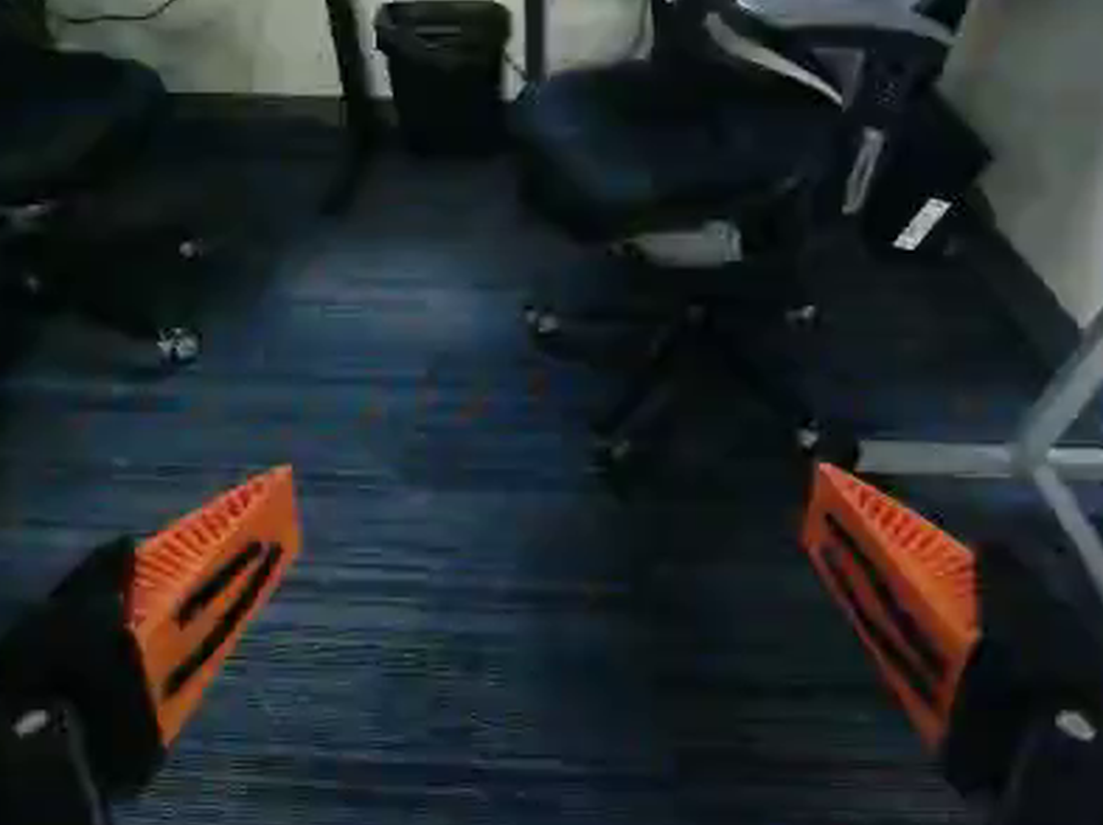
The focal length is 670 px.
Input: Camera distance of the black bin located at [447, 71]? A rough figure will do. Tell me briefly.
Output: Approximately 1.9 m.
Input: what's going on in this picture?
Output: two orange gripper fingers are held open over a dark blue carpet, with office chairs and a black trash bin by the wall behind them.
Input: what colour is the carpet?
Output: dark blue
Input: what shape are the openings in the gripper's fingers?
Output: long, narrow slots
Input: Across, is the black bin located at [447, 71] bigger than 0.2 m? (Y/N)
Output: Y
